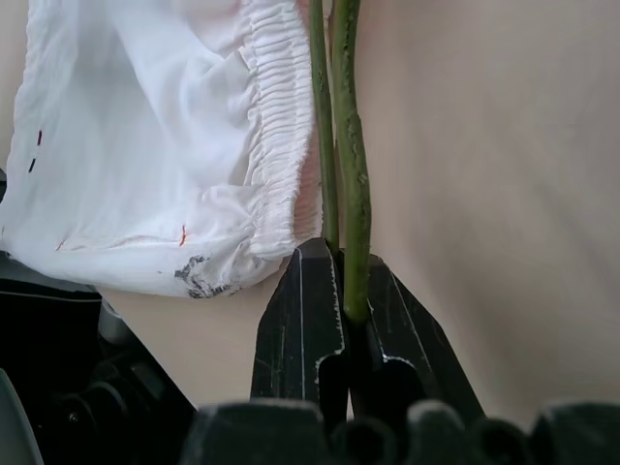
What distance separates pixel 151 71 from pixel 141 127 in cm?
4.8

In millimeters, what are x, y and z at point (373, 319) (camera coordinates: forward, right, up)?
(63, 11, -15)

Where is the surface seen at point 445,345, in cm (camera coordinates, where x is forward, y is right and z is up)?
(6.1, 2.3, -1.9)

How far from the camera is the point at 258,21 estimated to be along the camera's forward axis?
0.142 meters

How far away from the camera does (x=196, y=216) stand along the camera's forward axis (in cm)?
17.5

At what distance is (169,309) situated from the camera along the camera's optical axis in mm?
213

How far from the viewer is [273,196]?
14.8cm

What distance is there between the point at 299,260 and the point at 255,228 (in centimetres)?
7.6

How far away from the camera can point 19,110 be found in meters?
0.345

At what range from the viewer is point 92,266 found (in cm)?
22.8

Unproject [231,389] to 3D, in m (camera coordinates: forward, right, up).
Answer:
(0.184, -0.036, -0.077)

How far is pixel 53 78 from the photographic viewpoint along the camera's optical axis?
0.310 m

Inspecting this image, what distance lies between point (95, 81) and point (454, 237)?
0.267m

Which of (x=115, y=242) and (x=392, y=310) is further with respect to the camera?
(x=115, y=242)

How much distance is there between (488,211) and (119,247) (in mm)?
195

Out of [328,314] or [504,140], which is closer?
[328,314]

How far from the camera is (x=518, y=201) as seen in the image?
11.9cm

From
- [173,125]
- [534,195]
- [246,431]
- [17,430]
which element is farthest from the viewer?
[17,430]

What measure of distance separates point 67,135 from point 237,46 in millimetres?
210

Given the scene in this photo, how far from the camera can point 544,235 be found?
11.5cm

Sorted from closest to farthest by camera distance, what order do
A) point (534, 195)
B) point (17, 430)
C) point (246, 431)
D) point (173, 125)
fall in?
point (246, 431) < point (534, 195) < point (173, 125) < point (17, 430)

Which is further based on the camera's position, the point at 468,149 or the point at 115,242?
the point at 115,242

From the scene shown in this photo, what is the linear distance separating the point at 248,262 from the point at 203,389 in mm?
89
